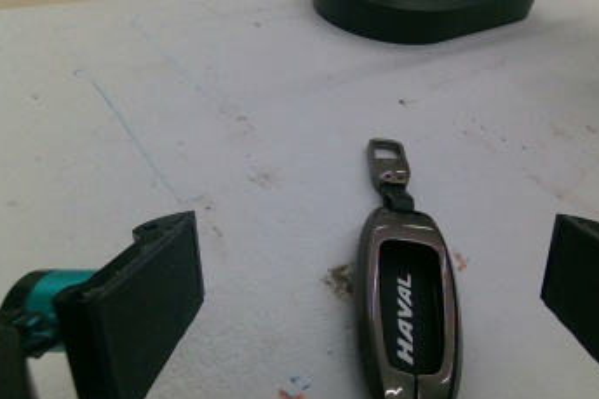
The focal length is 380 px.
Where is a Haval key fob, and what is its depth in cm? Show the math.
Position in the image: (406, 307)
Opposite edges: (356, 282), (452, 275)
Apparent span = sqrt((452 - 356)**2 + (282 - 275)**2) = 96 px
Actual span ~ 4.0 cm
Distance from the camera = focal length * actual span / apparent span = 380 * 4.0 / 96 = 15.8 cm
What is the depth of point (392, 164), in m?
0.214
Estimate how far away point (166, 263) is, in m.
0.076
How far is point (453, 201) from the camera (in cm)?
21.2
